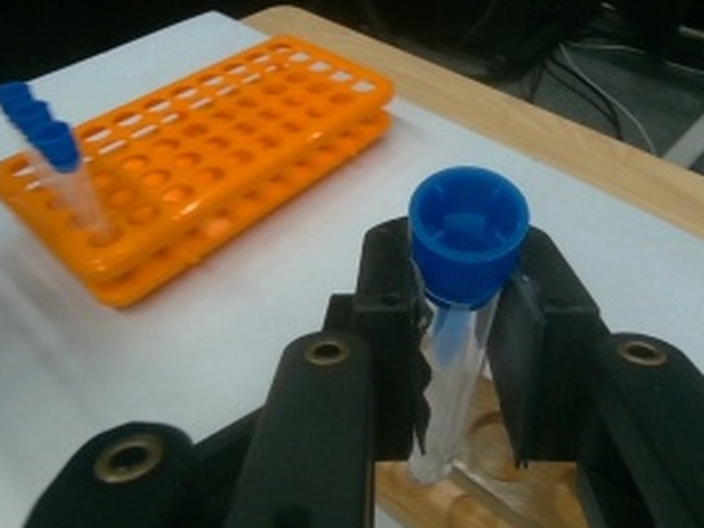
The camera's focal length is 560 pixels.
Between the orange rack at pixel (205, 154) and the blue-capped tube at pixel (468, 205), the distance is 291 millimeters.
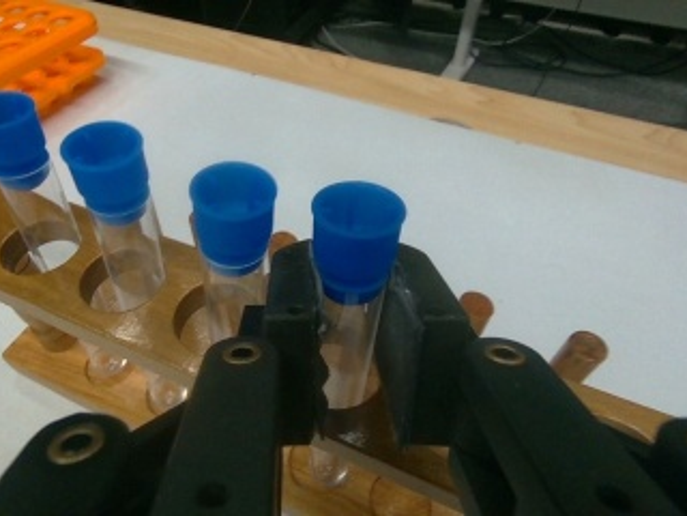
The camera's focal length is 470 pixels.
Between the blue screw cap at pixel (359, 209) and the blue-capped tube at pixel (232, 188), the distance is 27 millimeters.
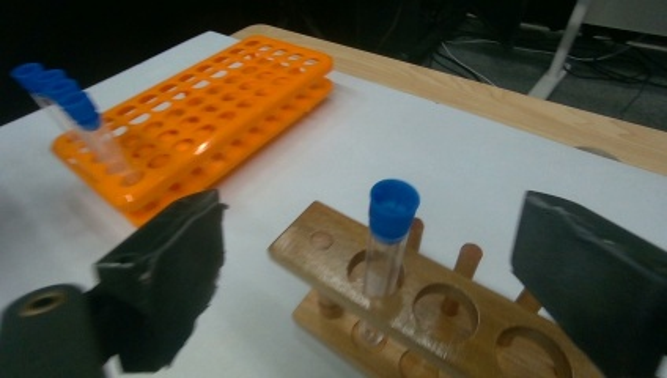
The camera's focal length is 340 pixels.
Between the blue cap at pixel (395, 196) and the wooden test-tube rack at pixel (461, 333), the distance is 55 millimeters.
